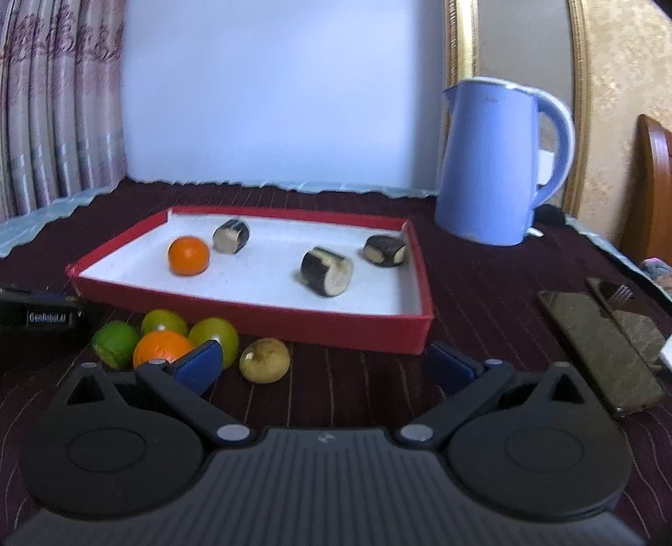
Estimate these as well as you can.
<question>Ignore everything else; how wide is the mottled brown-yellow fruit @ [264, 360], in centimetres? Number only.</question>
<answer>3.0</answer>
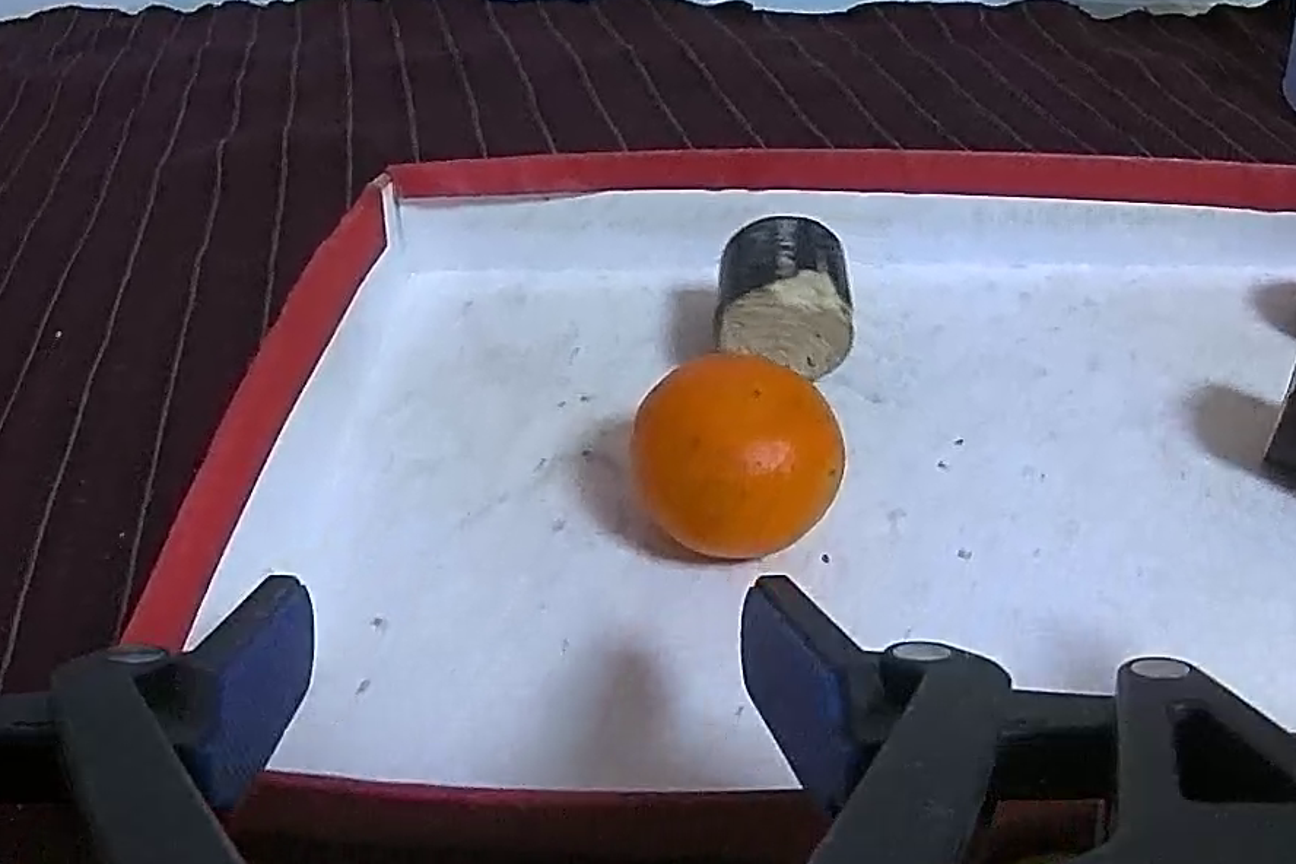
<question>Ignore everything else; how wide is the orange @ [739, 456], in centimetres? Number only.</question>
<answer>4.2</answer>
